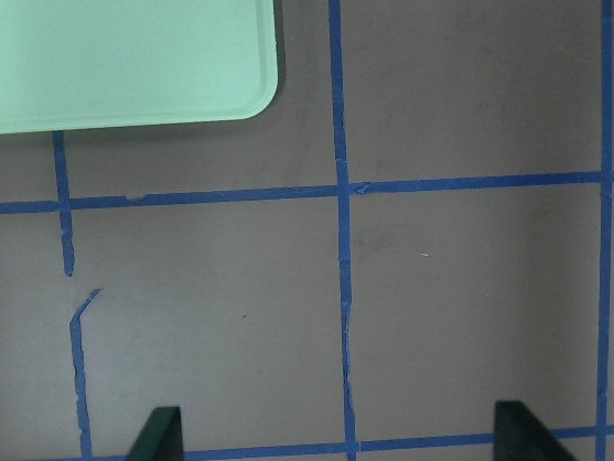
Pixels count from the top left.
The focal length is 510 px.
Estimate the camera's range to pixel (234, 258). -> About 0.455 meters.
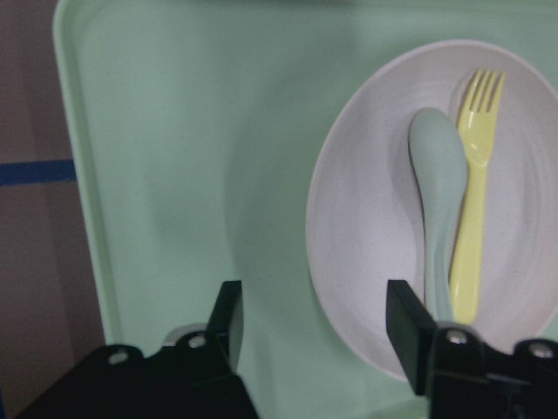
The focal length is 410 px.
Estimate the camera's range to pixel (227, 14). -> About 0.185 meters.
